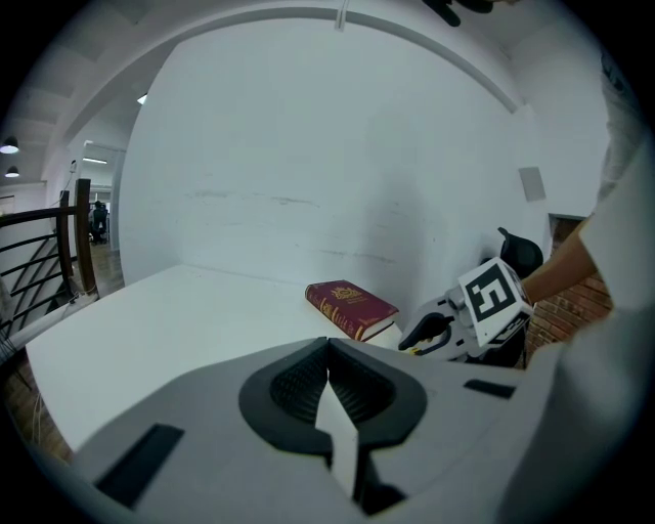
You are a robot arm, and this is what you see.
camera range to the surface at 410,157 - 0.47 m.
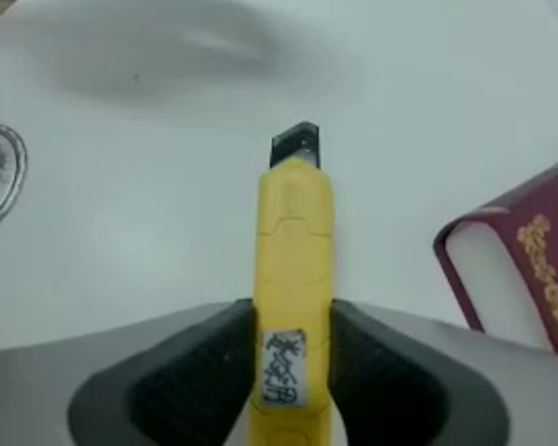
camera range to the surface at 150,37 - 0.17 m.
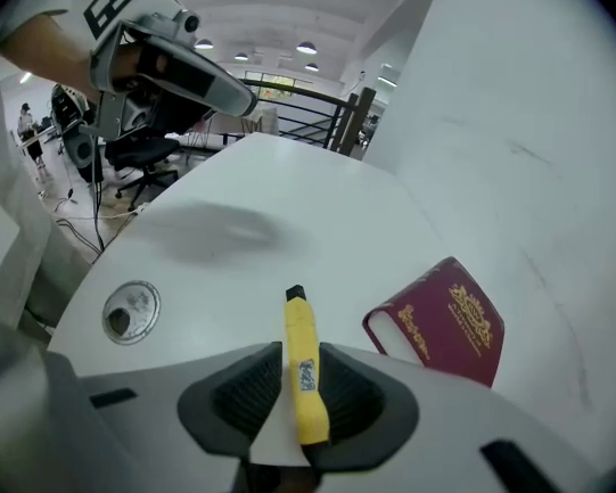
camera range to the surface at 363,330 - 0.17 m.
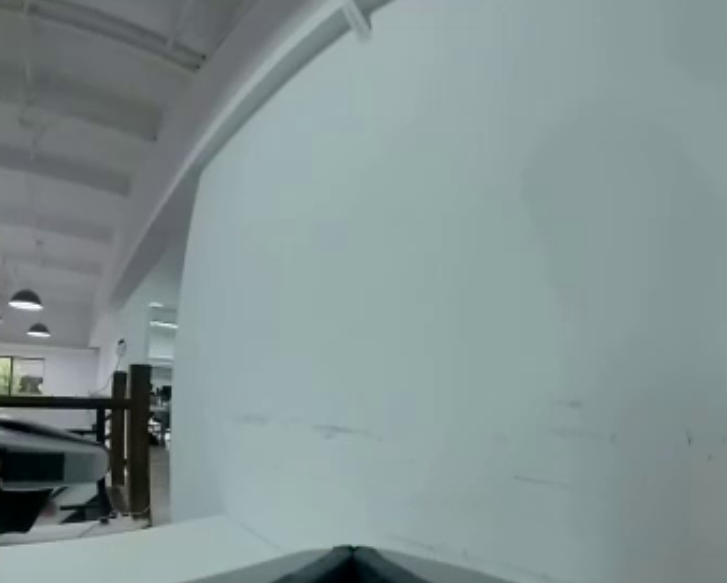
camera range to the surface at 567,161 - 0.39 m.
